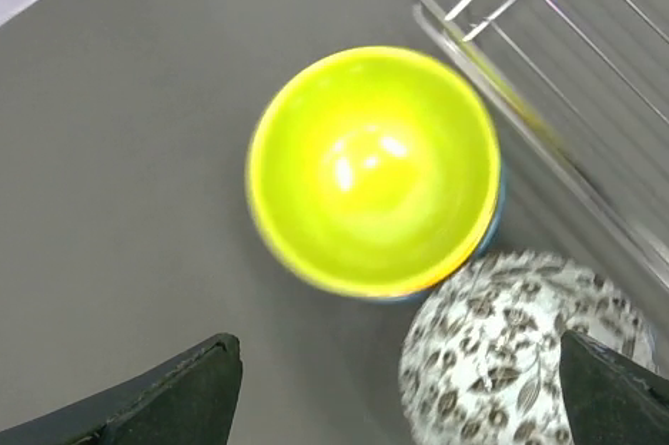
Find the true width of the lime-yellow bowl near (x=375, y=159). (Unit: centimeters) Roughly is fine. 11 cm
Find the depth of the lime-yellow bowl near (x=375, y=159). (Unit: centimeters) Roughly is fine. 27 cm
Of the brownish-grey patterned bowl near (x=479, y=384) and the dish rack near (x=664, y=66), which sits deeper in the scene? The dish rack
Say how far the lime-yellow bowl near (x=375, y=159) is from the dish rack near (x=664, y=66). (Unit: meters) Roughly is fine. 0.17 m
